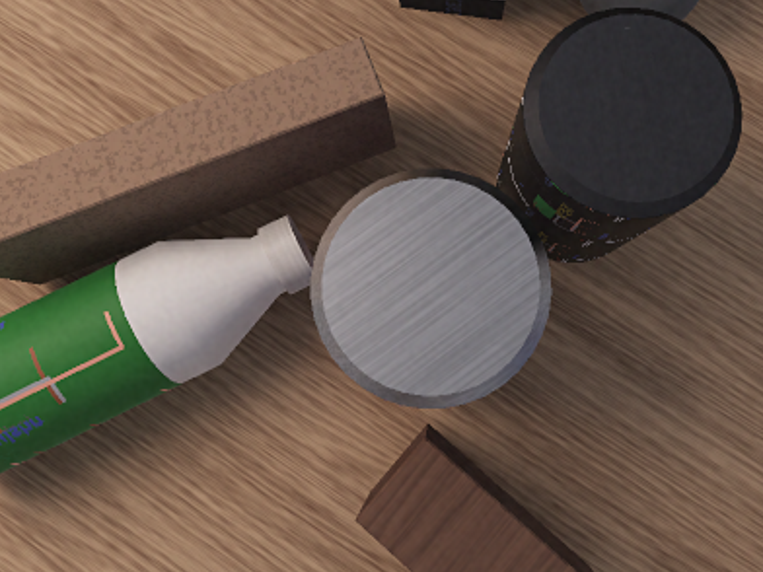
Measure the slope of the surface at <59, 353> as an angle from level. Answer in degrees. approximately 2 degrees
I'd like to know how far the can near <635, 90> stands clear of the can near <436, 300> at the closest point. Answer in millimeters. approximately 10 millimeters
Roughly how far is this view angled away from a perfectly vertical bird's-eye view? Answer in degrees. approximately 7 degrees
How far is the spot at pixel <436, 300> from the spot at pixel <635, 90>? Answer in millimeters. approximately 86 millimeters
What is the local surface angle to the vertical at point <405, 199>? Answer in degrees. approximately 90 degrees
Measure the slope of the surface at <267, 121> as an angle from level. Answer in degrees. approximately 0 degrees
